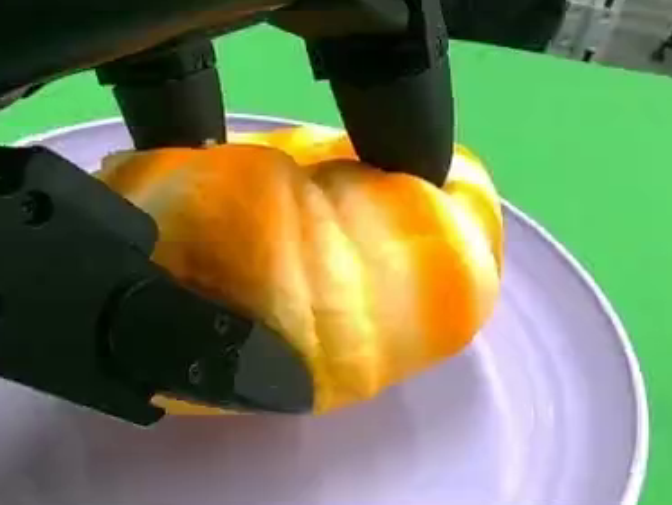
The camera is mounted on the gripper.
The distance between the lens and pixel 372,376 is 13.8 cm.
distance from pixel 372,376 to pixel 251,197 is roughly 4.1 cm
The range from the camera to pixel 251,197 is 12.8 cm.
